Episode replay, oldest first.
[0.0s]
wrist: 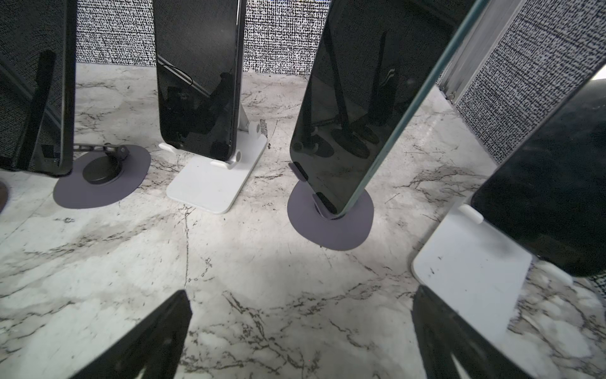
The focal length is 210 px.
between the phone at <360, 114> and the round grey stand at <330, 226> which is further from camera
the round grey stand
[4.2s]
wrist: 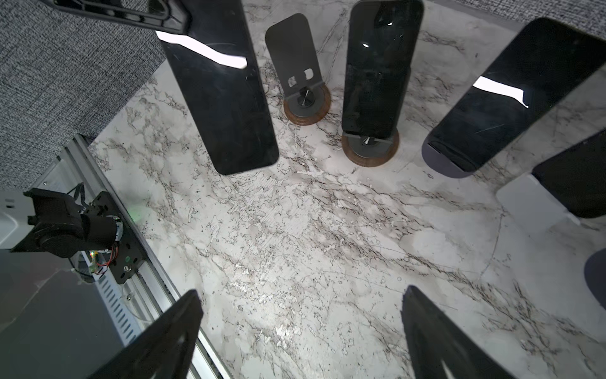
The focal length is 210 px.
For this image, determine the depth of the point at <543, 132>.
approx. 31.0 cm
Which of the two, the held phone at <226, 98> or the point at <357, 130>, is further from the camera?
the point at <357, 130>
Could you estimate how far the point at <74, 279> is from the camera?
approx. 44.0 cm
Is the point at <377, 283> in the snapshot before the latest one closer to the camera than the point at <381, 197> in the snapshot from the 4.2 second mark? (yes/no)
yes
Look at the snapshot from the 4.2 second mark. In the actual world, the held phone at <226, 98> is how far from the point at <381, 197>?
approx. 26.8 cm
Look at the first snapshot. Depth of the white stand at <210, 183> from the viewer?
approx. 21.0 cm
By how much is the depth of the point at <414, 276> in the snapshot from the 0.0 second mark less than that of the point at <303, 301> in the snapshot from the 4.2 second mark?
15.6 cm
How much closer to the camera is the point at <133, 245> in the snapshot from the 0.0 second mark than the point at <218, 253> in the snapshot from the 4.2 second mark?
20.5 cm
